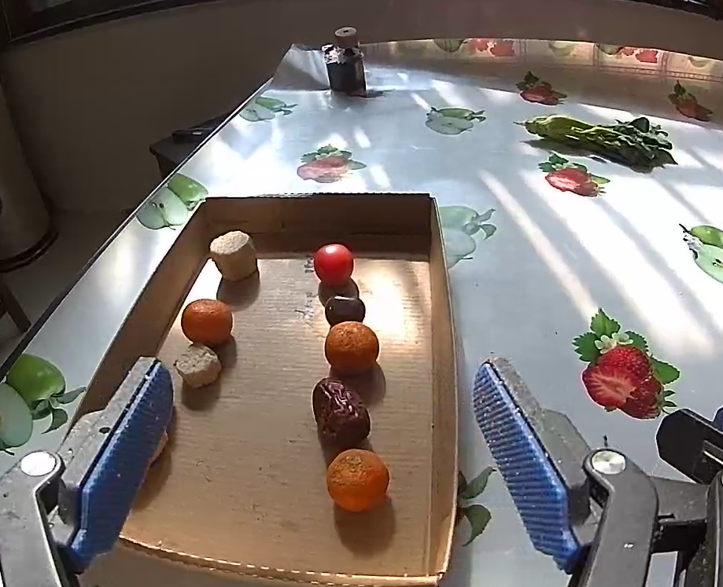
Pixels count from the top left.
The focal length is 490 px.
Relative to the camera, is the spot at (17, 280) nearer than the date at pixel (340, 412)?
No.
What depth does the camera see the tomato at pixel (332, 264) at?
Close to 0.345 m.
need distance the date at pixel (340, 412) to the mandarins at pixel (352, 349)
I'd say 0.046 m.
